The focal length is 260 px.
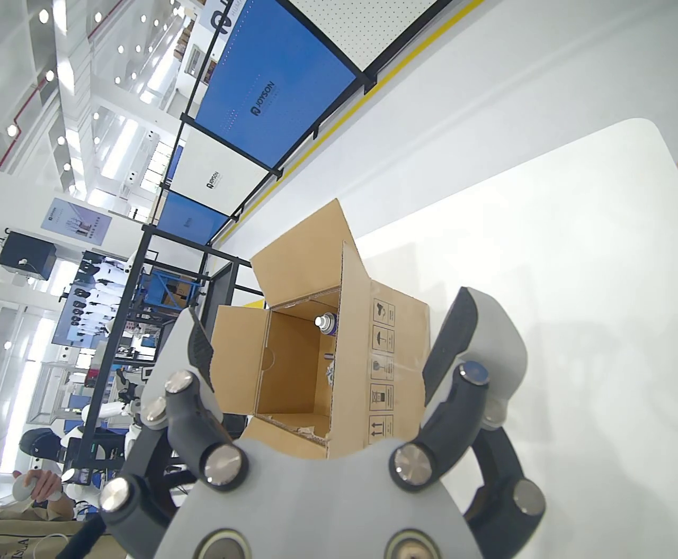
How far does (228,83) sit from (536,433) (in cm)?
282.1

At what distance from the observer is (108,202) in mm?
4320

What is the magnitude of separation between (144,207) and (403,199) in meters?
4.695

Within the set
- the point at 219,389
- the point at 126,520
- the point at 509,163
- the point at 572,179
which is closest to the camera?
the point at 126,520

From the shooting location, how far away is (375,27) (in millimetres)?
1626

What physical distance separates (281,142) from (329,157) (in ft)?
2.255

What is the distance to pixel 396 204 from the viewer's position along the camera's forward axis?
1.455m

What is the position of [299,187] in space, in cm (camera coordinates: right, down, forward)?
(-28.6, -97.0, 256.1)

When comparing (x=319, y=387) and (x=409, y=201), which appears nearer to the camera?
(x=319, y=387)

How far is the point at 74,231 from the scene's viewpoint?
2.854 m

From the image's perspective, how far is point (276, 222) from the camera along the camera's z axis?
2.742 metres

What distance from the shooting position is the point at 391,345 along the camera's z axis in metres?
0.346

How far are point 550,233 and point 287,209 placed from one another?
2478 millimetres

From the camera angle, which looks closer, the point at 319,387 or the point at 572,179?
the point at 572,179

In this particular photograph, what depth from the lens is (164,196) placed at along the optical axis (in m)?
3.290

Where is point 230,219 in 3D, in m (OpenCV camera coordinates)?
(-1.454, -0.963, 3.814)

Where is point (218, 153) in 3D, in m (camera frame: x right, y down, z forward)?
(-1.210, -1.460, 2.778)

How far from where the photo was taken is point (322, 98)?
85.11 inches

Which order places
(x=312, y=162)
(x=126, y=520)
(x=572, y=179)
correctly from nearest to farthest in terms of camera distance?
(x=126, y=520)
(x=572, y=179)
(x=312, y=162)

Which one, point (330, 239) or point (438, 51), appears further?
point (438, 51)

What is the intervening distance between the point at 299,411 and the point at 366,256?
38.1 cm

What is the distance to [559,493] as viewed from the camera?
0.855 ft

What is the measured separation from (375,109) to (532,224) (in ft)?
6.585
